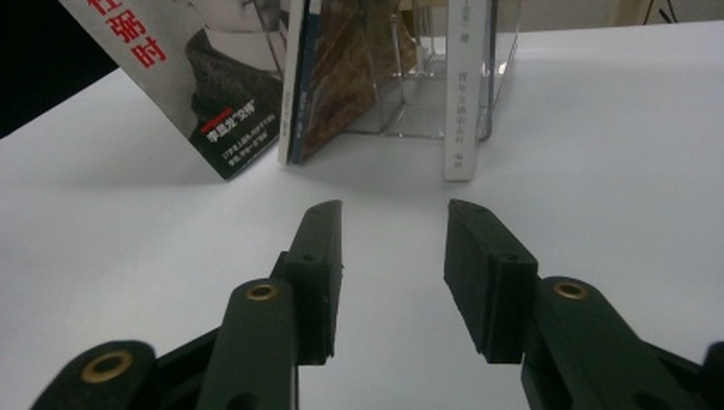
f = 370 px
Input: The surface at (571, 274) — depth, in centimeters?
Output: 18 cm
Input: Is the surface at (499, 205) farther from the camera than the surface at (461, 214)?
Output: yes
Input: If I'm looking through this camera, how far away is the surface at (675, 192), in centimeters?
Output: 20 cm
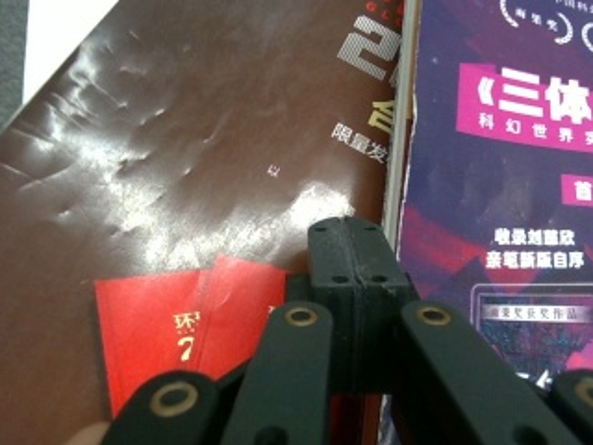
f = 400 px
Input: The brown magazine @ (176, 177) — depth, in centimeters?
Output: 11 cm
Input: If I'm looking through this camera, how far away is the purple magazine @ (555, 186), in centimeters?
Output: 11 cm
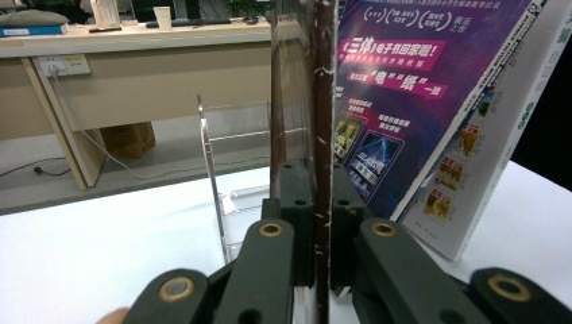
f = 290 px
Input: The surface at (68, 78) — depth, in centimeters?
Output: 127 cm
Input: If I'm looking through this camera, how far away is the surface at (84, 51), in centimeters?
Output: 124 cm
